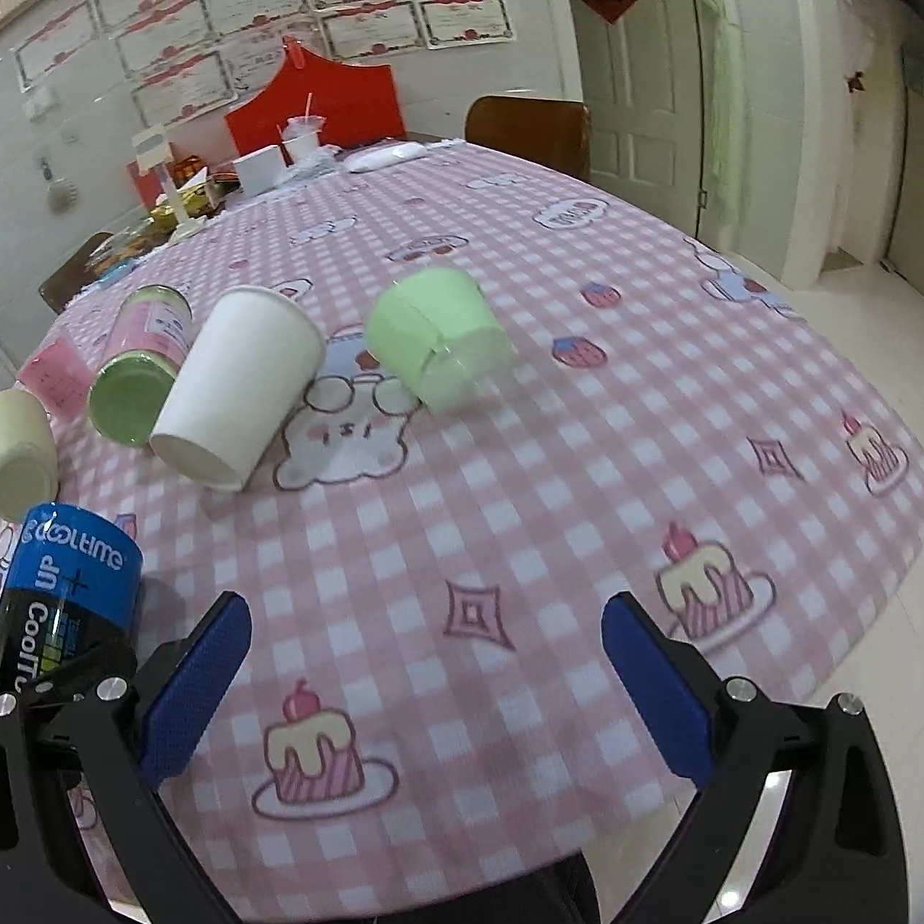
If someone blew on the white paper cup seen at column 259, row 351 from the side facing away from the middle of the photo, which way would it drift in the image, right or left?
Right
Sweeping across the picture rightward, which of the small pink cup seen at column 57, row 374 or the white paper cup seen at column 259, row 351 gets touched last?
The white paper cup
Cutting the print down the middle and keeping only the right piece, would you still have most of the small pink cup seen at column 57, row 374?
No
